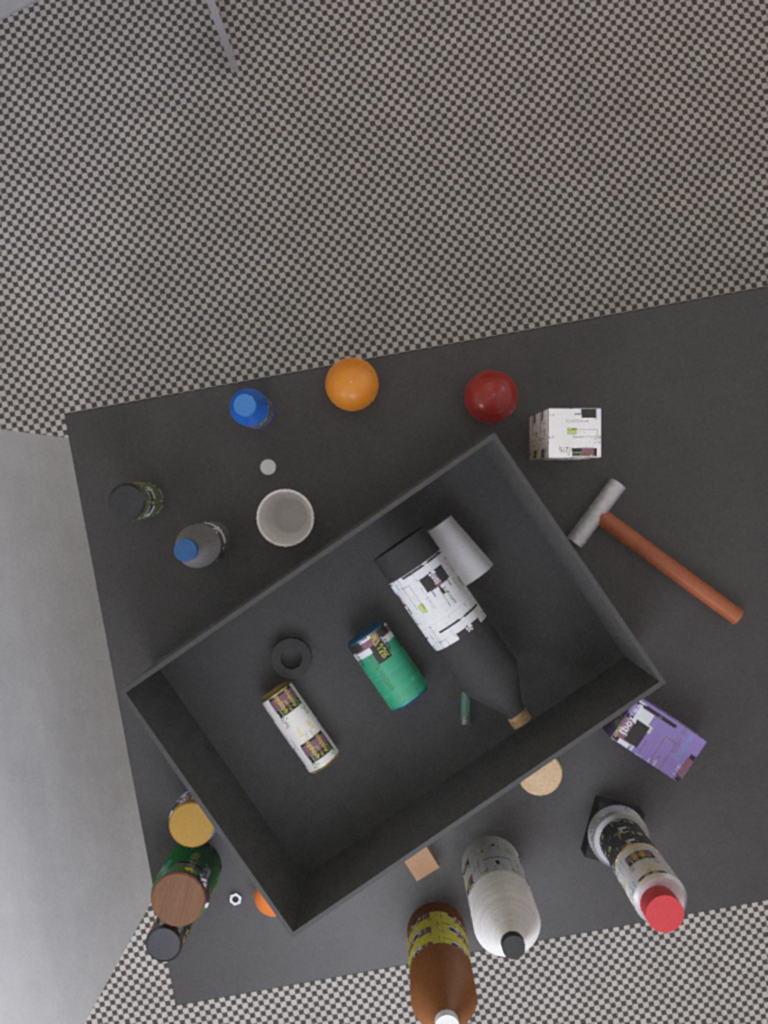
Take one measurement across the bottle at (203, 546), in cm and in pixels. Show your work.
Real size ~ 5.8 cm
Opposite edges: (193, 525), (211, 562)
Size in pixels = sqrt((211 - 193)**2 + (562 - 525)**2) = 41 px
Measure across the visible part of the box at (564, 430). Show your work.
Real size ~ 6.6 cm
Opposite edges: (564, 409), (564, 459)
Size in pixels = 459 - 409 = 50 px
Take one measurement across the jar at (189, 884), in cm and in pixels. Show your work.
Real size ~ 7.9 cm
Opposite edges: (161, 870), (211, 895)
Size in pixels = sqrt((211 - 161)**2 + (895 - 870)**2) = 56 px
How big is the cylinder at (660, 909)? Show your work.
Real size ~ 4.3 cm
Opposite edges: (646, 918), (677, 899)
Size in pixels = sqrt((677 - 646)**2 + (918 - 899)**2) = 36 px
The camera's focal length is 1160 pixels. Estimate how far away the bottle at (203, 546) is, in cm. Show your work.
Distance = focal length * real size / size in pixels = 1160 * 5.8 / 41 = 164.1 cm
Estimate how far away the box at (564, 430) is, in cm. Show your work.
Distance = focal length * real size / size in pixels = 1160 * 6.6 / 50 = 153.1 cm
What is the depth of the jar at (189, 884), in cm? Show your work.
Distance = focal length * real size / size in pixels = 1160 * 7.9 / 56 = 163.6 cm
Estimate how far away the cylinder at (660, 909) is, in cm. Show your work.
Distance = focal length * real size / size in pixels = 1160 * 4.3 / 36 = 138.6 cm
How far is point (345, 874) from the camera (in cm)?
162.5
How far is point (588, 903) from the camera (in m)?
1.756
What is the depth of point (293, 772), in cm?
174.7
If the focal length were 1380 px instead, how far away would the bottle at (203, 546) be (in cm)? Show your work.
Distance = focal length * real size / size in pixels = 1380 * 5.8 / 41 = 195.2 cm
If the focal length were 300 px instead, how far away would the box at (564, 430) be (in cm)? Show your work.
Distance = focal length * real size / size in pixels = 300 * 6.6 / 50 = 39.6 cm
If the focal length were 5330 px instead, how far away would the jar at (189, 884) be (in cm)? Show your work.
Distance = focal length * real size / size in pixels = 5330 * 7.9 / 56 = 751.9 cm
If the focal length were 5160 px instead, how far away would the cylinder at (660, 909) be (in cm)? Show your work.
Distance = focal length * real size / size in pixels = 5160 * 4.3 / 36 = 616.3 cm
